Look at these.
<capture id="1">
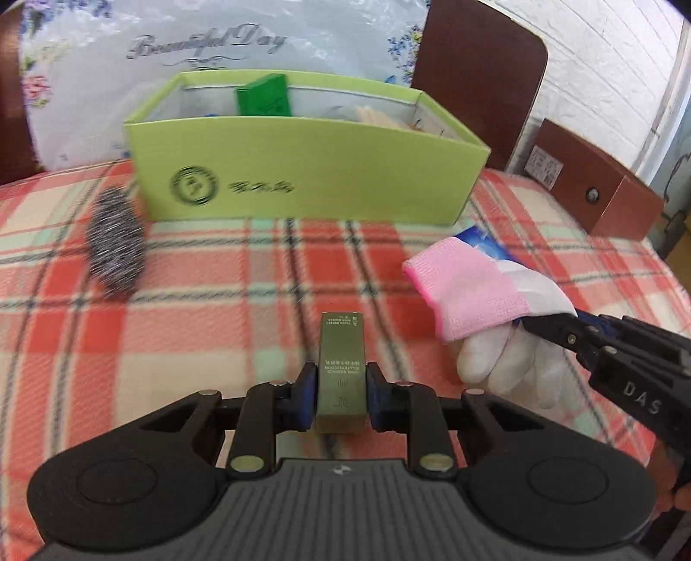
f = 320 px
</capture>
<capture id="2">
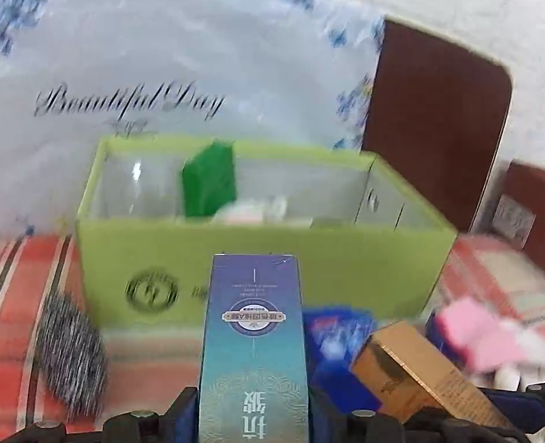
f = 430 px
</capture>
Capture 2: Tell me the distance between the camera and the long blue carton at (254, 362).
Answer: about 0.138 meters
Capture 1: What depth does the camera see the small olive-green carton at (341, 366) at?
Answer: about 0.134 meters
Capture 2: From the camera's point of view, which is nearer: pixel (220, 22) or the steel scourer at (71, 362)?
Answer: the steel scourer at (71, 362)
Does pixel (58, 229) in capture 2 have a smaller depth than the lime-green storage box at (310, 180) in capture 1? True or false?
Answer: false
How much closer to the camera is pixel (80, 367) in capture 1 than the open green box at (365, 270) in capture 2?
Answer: 0.173 meters
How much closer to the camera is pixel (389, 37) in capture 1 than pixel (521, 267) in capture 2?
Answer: 0.210 meters
